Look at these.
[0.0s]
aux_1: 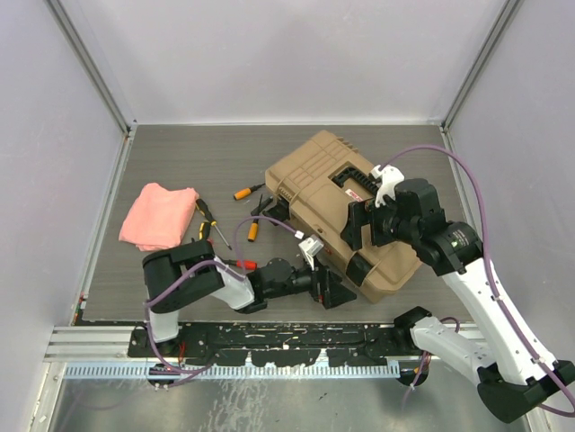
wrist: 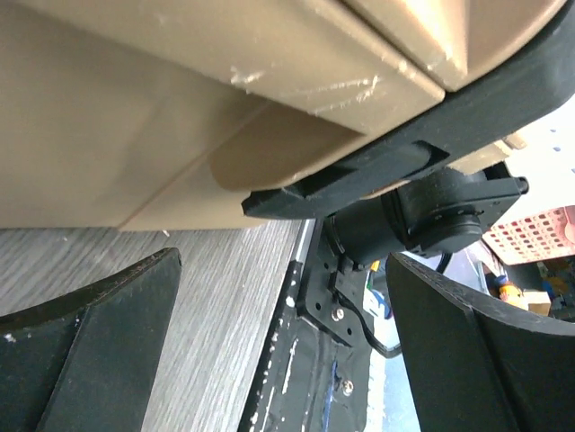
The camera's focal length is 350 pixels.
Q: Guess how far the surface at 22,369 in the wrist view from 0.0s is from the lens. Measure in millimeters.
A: about 61 millimetres
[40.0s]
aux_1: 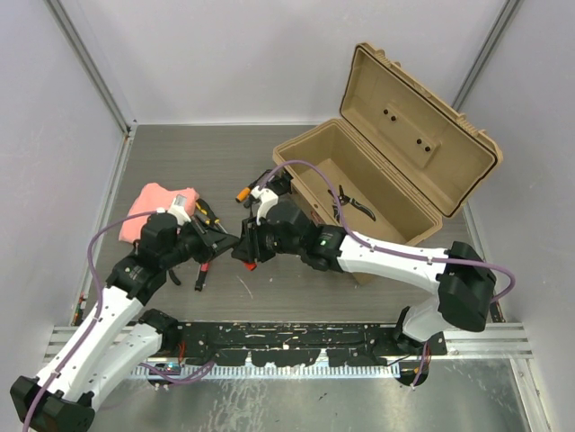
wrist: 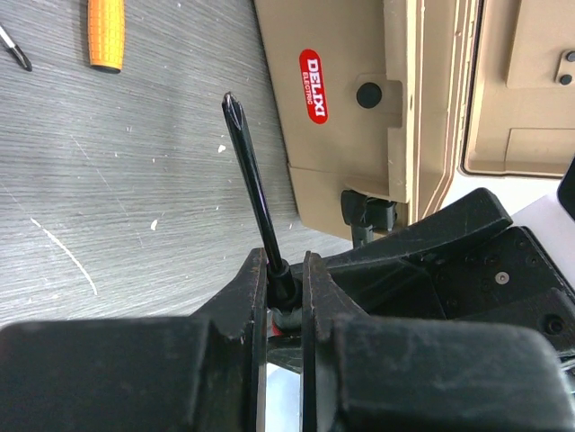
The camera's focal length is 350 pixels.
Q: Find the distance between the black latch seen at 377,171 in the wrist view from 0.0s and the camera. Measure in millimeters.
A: about 107 millimetres
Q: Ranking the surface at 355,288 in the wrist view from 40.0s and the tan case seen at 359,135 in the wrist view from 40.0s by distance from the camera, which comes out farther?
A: the tan case seen at 359,135 in the wrist view from 40.0s
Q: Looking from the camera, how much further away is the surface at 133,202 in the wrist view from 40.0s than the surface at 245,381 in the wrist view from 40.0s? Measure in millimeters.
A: about 227 millimetres
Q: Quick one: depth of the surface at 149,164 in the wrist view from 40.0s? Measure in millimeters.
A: about 296 millimetres
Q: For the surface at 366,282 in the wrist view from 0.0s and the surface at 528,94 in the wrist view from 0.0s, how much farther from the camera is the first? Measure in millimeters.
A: about 259 millimetres
